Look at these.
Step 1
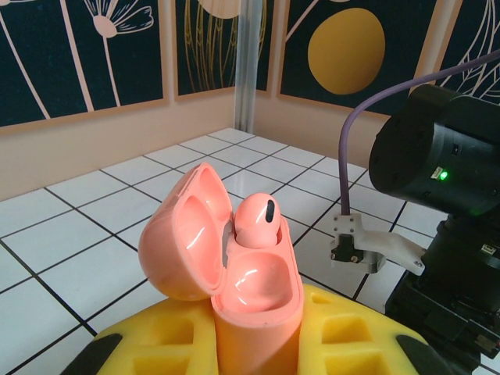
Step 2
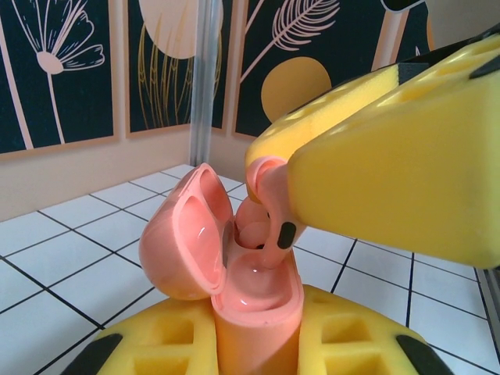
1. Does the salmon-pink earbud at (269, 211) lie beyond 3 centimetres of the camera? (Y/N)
Y
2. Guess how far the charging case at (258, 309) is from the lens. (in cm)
Close to 7.0 centimetres.
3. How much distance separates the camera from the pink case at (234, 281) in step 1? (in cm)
Looks like 7.7 centimetres.
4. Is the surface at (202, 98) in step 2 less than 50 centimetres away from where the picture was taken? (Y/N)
N
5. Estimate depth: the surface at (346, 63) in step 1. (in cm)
Its depth is about 69.9 centimetres.
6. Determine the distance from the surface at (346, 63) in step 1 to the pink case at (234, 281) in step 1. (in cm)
Straight line: 73.0 centimetres.
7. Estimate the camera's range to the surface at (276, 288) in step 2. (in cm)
That's 7.7 centimetres.
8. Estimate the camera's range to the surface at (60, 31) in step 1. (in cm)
46.5 centimetres.
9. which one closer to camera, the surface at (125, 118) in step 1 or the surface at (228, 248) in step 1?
Going with the surface at (228, 248) in step 1.
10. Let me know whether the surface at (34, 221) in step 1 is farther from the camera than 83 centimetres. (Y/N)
N
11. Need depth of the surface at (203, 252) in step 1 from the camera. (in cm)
About 7.5 centimetres from the camera.
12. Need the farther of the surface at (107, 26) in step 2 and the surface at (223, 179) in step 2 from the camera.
The surface at (223, 179) in step 2 is further away.
